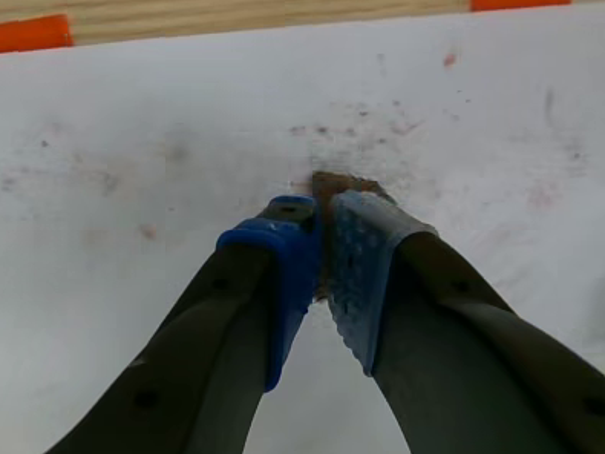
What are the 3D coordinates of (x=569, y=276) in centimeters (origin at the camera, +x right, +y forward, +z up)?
(6.4, 14.8, -1.2)

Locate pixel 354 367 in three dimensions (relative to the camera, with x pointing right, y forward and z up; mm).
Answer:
(13, 159, -37)

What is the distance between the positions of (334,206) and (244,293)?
4.7 centimetres

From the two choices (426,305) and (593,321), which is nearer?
(426,305)

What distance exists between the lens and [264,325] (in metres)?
0.114

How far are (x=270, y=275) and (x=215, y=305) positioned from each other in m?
0.018

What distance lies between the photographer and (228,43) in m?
0.125

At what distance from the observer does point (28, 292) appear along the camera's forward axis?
0.485 feet

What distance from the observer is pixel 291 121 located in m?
0.132

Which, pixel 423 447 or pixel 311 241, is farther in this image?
pixel 311 241

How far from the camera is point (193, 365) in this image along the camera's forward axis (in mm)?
84

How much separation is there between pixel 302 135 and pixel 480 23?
0.043m

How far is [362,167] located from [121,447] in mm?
85

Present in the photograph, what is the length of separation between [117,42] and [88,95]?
14 mm

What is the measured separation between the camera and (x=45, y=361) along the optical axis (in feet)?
0.513

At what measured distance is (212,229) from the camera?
0.142 m

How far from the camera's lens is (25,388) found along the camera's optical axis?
16.0 cm

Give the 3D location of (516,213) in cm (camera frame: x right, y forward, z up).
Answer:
(4.9, 14.2, 0.3)

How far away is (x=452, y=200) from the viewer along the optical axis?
140mm

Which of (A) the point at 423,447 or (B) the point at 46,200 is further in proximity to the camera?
(B) the point at 46,200

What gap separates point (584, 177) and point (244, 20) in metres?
0.083

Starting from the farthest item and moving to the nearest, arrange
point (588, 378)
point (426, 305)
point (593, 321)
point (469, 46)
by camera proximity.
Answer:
point (593, 321), point (469, 46), point (426, 305), point (588, 378)

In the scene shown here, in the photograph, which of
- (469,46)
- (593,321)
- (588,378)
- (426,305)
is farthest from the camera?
(593,321)
